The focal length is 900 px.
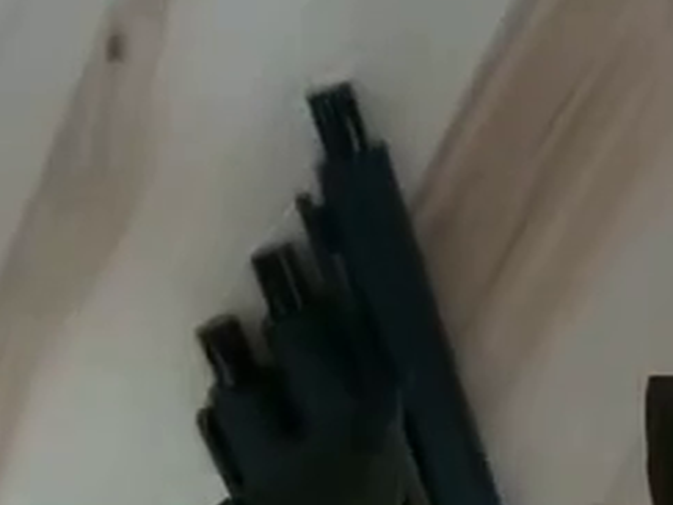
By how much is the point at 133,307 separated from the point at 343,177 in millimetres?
37

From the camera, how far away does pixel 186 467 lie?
13.9cm

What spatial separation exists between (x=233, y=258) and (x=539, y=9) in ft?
0.181

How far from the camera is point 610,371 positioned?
0.428ft

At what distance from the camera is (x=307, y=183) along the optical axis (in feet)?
0.416

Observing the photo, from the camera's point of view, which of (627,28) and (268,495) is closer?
(268,495)

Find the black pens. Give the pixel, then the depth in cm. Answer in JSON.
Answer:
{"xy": [412, 340], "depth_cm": 12.5}

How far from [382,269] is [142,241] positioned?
3.5cm

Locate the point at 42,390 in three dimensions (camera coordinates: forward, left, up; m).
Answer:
(0.137, 0.043, -0.020)

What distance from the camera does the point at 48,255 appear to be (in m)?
0.132

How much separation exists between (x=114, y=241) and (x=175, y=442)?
32 mm

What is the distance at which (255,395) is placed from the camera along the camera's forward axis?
131 millimetres

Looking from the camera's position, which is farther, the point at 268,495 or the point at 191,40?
the point at 191,40

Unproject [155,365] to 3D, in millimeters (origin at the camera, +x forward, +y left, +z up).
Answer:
(135, 26, -17)

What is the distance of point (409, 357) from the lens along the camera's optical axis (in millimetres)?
125

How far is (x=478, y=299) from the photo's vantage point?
0.424ft

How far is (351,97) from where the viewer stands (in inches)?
4.82
